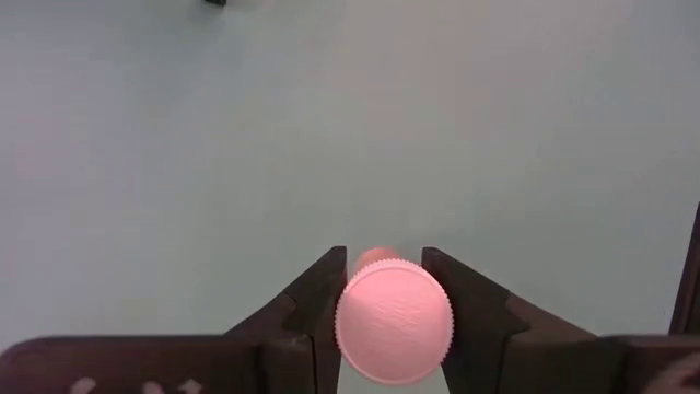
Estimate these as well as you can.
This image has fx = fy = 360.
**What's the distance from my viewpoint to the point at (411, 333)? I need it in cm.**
7.0 cm

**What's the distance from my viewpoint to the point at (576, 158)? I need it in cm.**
15.8 cm

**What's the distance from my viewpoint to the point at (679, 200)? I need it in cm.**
16.2 cm

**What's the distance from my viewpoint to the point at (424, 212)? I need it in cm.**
15.1 cm

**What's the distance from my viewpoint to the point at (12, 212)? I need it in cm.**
13.6 cm

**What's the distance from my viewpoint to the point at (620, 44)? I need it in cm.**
16.1 cm

